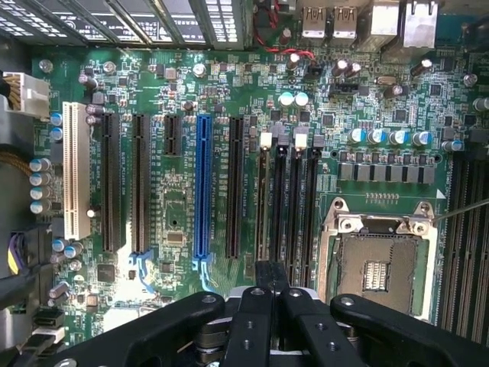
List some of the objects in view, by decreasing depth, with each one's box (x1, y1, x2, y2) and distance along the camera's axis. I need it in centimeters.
- white power connector: [32, 326, 65, 344], 20.2 cm
- green motherboard: [33, 47, 472, 345], 18.9 cm
- white power connector: [3, 72, 50, 119], 17.5 cm
- red wire: [254, 0, 315, 60], 16.0 cm

